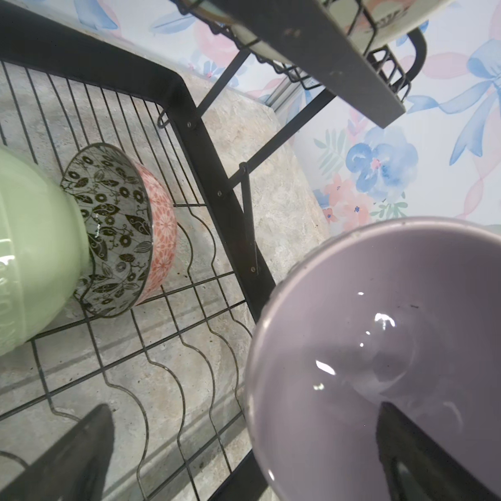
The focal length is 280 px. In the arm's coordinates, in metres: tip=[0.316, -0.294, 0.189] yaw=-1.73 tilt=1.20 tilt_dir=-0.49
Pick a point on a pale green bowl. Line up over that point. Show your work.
Pale green bowl: at (8, 235)
Going straight down, the gripper lands at: (243, 419)
Offset right in the picture ≈ -0.085 m
Offset up in the picture ≈ 0.065 m
Picture right, in the arm's axes = (cos(yaw), sin(yaw)) = (cos(-1.73), sin(-1.73)) = (-0.159, -0.987)
Picture up, in the arm's axes = (-sin(yaw), cos(yaw)) = (0.987, -0.159)
Move = offset right × picture right + offset up × picture up = -0.085 × (-0.159, -0.987) + 0.065 × (0.987, -0.159) = (0.078, 0.074) m
Target = tip + move = (0.316, -0.294) + (0.078, 0.074) = (0.394, -0.220) m
Distance to move = √(0.078² + 0.074²) = 0.108 m
Already lined up (within 0.02 m)? 0.108 ≥ 0.02, so no
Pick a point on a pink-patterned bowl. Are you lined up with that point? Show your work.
Pink-patterned bowl: at (125, 202)
Going straight down, the gripper lands at: (243, 419)
Offset right in the picture ≈ -0.034 m
Offset up in the picture ≈ 0.167 m
Picture right, in the arm's axes = (cos(yaw), sin(yaw)) = (cos(-1.73), sin(-1.73)) = (-0.159, -0.987)
Picture up, in the arm's axes = (-sin(yaw), cos(yaw)) = (0.987, -0.159)
Move = offset right × picture right + offset up × picture up = -0.034 × (-0.159, -0.987) + 0.167 × (0.987, -0.159) = (0.170, 0.007) m
Target = tip + move = (0.316, -0.294) + (0.170, 0.007) = (0.486, -0.287) m
Distance to move = √(0.170² + 0.007²) = 0.170 m
Lined up (within 0.02 m)? 0.170 ≥ 0.02, so no
